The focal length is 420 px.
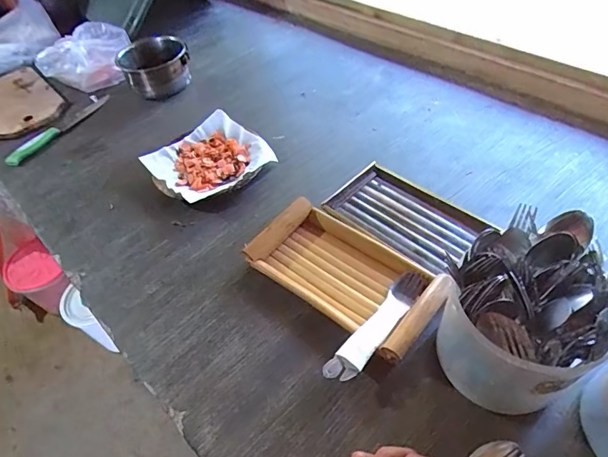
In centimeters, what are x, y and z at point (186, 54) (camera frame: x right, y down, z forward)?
(-25.5, -37.5, 91.2)

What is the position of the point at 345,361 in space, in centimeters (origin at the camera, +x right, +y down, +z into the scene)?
(4.6, 14.5, 45.9)

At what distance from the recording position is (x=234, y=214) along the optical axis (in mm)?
663

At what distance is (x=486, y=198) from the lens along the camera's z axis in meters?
0.64

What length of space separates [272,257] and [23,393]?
147.4 cm

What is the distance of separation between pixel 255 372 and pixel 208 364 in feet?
0.20

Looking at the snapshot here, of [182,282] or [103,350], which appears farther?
[103,350]

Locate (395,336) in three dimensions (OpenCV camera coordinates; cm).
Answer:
(10.2, 12.1, 47.2)

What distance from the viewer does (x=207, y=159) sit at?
738 millimetres

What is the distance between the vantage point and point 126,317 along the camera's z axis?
565mm

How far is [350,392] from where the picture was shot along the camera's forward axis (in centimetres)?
47.3

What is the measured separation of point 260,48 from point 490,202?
675 mm

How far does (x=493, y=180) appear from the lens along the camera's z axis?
661mm

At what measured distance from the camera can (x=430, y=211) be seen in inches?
24.99

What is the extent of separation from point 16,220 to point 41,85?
0.79 meters

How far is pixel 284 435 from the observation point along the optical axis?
450 millimetres

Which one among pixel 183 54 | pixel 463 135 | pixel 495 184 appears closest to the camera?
pixel 495 184

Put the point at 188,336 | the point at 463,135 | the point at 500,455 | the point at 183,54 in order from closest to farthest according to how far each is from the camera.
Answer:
the point at 500,455 < the point at 188,336 < the point at 463,135 < the point at 183,54

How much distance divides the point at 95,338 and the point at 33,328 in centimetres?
43.1

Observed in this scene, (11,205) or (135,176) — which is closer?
(135,176)

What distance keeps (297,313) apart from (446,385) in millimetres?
194

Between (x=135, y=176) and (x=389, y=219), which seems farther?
(x=135, y=176)

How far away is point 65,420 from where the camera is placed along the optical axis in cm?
148.4
